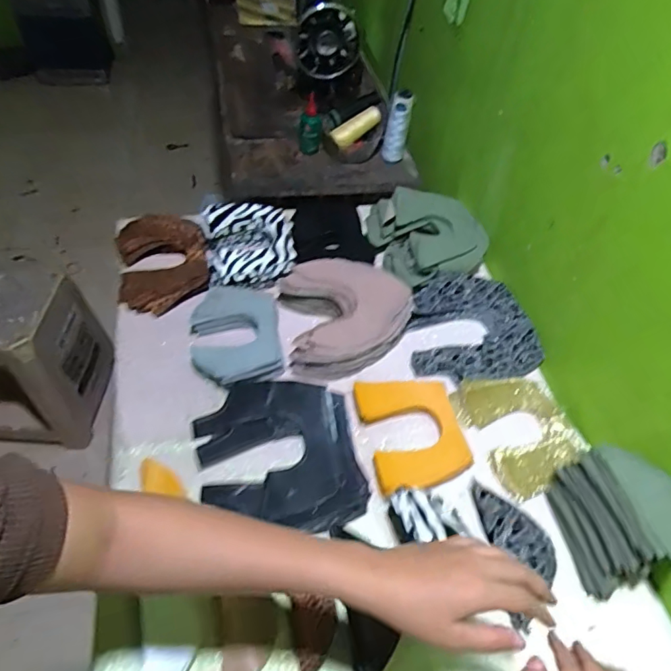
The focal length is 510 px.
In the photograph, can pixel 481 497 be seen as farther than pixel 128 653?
Yes

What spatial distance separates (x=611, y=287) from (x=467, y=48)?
57.2 cm

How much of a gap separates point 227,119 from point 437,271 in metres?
0.63

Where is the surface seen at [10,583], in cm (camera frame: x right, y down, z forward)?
(-18.7, 14.3, 29.4)

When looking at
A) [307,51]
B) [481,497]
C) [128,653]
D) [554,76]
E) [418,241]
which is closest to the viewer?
[128,653]

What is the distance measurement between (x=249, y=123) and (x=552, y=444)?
2.825 ft

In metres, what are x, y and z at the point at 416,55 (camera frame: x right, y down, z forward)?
(0.174, -0.597, 1.090)

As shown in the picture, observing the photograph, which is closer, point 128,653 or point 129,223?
point 128,653

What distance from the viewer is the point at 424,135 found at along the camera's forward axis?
1101 millimetres

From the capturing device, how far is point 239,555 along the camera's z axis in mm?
367

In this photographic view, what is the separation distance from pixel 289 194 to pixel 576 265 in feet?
1.83

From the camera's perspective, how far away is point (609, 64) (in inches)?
22.63

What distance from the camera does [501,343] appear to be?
2.406ft

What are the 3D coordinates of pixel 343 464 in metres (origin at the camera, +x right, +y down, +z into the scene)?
(0.010, 0.155, 0.613)

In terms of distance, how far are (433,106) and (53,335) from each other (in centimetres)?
101.1

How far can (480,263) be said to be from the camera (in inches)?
34.06

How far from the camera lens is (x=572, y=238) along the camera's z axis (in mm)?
669

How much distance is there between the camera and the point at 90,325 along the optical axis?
1.39 m

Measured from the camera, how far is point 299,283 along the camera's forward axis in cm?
76.7

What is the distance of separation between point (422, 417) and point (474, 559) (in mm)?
311

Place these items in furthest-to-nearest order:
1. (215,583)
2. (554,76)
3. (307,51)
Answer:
(307,51) > (554,76) > (215,583)

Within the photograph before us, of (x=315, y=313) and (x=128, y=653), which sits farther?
(x=315, y=313)

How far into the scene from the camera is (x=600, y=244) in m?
0.62
